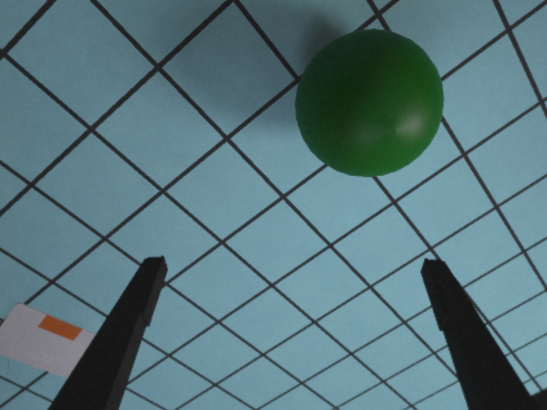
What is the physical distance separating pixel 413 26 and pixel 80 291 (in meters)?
0.260

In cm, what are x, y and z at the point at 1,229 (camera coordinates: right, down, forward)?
(-16.1, 1.4, 23.4)

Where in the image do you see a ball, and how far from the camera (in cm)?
(369, 102), 14.3 cm

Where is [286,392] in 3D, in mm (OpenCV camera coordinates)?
(12, 159, 339)

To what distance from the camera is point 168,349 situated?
29.9 cm

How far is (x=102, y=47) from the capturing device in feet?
0.603

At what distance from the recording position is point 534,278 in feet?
0.953

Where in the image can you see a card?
[40,340]

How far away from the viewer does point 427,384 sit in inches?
13.76

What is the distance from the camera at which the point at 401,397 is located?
0.356 meters

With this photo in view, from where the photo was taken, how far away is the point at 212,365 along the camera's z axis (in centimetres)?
31.3

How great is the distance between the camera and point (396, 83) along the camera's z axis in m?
0.141

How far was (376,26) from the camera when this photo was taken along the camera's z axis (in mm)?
187
